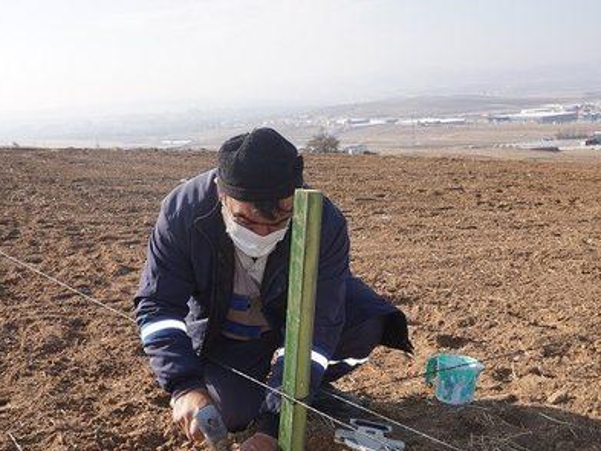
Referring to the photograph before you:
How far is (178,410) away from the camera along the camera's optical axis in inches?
95.9

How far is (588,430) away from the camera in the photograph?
307 cm

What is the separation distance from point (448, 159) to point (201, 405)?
13.4 m

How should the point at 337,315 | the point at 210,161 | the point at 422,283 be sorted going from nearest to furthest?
the point at 337,315 < the point at 422,283 < the point at 210,161

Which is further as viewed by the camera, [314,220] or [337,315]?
[337,315]

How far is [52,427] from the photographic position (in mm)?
3036

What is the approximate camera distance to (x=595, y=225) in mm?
7464

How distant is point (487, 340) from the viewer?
4134 mm

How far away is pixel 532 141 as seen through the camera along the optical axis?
182 feet

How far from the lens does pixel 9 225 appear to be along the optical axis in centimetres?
748

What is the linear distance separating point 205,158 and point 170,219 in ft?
43.5

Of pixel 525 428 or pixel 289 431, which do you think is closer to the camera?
pixel 289 431

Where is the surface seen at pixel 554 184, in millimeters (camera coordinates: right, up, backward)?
(3748, 603, -10717)

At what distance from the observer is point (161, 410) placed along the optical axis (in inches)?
127

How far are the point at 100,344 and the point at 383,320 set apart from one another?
1.76 meters

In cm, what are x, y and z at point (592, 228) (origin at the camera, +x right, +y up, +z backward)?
(294, -4, -730)

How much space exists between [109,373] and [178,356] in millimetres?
1325

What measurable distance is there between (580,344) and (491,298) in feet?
3.02

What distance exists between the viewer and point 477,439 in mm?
2989

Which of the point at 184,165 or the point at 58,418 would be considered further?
the point at 184,165

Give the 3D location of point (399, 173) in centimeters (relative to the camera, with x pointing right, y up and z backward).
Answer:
(172, 90, -1252)

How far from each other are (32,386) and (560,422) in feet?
8.15

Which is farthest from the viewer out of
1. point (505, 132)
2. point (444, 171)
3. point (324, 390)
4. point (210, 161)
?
point (505, 132)
